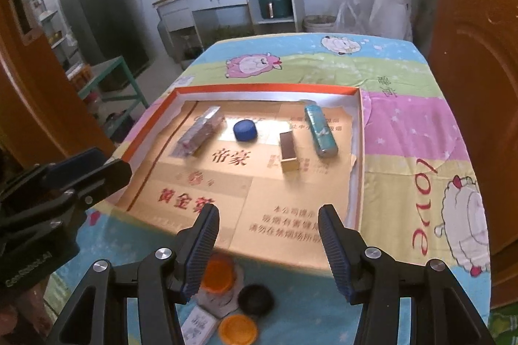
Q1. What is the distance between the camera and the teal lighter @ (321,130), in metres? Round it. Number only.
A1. 0.26

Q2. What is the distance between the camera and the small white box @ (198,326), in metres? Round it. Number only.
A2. 0.14

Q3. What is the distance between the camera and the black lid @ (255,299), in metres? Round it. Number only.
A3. 0.16

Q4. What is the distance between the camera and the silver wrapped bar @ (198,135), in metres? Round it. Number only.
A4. 0.28

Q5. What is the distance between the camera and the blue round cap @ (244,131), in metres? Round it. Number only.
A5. 0.28

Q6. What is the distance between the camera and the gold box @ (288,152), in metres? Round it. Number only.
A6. 0.24

